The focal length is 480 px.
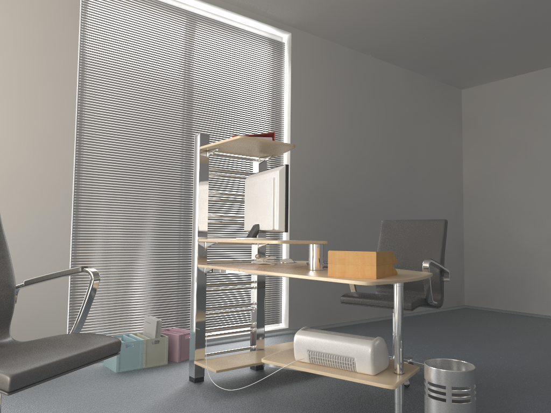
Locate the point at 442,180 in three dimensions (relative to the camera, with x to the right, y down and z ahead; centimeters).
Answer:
(219, -33, 624)

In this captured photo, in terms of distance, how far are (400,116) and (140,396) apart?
437 centimetres

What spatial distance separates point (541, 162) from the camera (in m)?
5.76

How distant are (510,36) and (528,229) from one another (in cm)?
234

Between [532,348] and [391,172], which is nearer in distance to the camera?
[532,348]

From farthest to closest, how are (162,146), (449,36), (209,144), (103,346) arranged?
(449,36) → (162,146) → (209,144) → (103,346)

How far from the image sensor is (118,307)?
361 centimetres

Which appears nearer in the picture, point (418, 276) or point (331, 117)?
point (418, 276)

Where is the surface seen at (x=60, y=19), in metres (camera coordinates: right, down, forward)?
(-1.52, -1.33, 3.37)

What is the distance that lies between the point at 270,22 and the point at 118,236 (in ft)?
8.15

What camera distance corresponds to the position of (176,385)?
289 centimetres

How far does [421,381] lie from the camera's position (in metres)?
3.05

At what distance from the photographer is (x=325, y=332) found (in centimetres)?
238

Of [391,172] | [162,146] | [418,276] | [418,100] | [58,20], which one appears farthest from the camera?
[418,100]

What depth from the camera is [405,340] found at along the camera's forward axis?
168 inches

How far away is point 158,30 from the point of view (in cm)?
391

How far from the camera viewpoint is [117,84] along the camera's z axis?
3675 mm

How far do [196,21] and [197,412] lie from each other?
316cm

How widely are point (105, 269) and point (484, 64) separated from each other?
4.82 metres

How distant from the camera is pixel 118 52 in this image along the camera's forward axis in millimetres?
3689

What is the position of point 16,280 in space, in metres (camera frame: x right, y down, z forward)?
(-1.70, 0.48, 3.13)

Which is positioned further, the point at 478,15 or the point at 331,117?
the point at 331,117

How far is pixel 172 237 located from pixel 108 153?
835 mm
